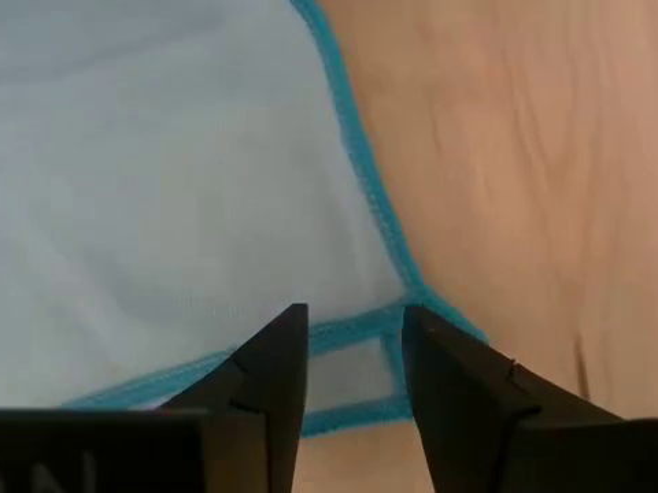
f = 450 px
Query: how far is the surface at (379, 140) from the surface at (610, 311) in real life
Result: 3.0 inches
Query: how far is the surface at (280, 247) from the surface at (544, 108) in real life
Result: 3.3 inches
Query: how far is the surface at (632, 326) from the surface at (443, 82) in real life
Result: 3.3 inches
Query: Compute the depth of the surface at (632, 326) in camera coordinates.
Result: 4.6 inches
